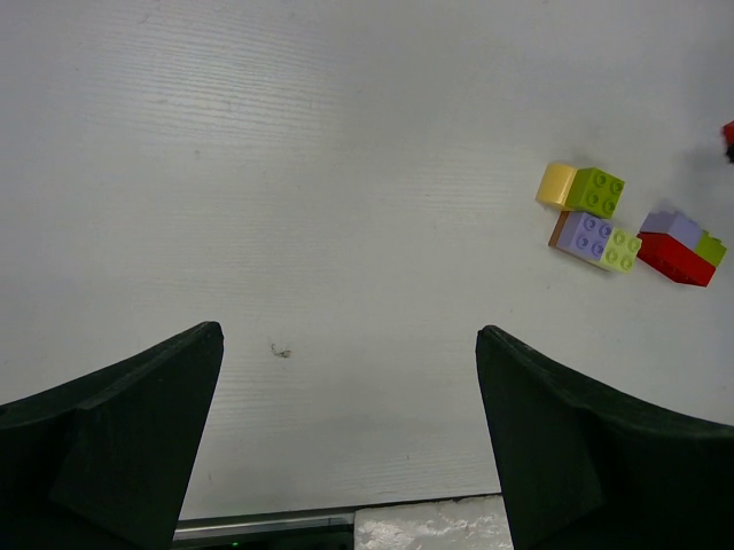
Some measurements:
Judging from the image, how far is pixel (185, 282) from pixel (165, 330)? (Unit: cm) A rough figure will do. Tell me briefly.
As the crow flies, pixel (185, 282) to pixel (165, 330) is 4 cm.

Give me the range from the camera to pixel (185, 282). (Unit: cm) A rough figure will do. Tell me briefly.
Pixel (185, 282) appears at a camera distance of 33 cm.

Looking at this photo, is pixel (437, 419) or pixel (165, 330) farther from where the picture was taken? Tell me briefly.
Measured from the camera, the farther of pixel (437, 419) and pixel (165, 330) is pixel (437, 419).

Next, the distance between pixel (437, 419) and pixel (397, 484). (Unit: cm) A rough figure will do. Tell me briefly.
The distance of pixel (437, 419) from pixel (397, 484) is about 7 cm.

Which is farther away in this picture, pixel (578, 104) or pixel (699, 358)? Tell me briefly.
Of the two, pixel (578, 104) and pixel (699, 358), the farther is pixel (699, 358).

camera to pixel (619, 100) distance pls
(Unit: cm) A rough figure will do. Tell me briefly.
Pixel (619, 100) has a depth from the camera of 38 cm.

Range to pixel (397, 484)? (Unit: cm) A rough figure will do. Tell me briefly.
Relative to the camera, pixel (397, 484) sits at a depth of 39 cm.

